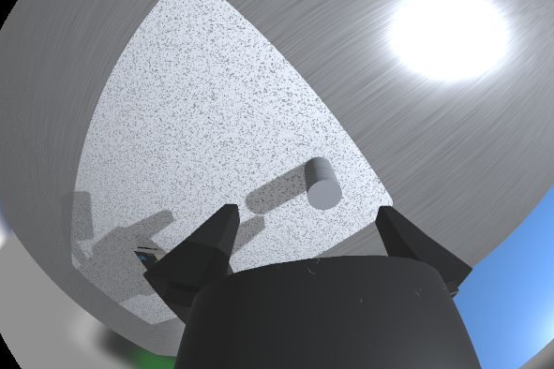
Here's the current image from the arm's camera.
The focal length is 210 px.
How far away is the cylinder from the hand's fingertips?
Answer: 0.025 metres
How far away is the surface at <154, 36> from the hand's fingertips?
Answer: 0.173 metres
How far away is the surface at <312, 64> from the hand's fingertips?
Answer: 0.098 metres
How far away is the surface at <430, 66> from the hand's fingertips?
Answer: 0.146 metres
